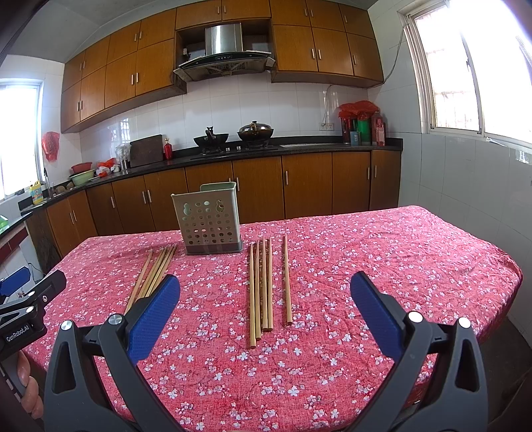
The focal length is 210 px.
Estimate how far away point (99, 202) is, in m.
1.48
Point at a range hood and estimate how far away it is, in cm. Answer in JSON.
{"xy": [224, 57], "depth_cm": 129.7}
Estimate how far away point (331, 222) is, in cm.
54.8
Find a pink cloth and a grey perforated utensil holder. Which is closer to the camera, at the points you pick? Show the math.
Pink cloth: at (311, 374), depth ≈ 17.3 cm
Grey perforated utensil holder: at (207, 213), depth ≈ 40.2 cm
Comparison: 17.3 < 40.2
Answer: pink cloth
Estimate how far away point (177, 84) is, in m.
1.47
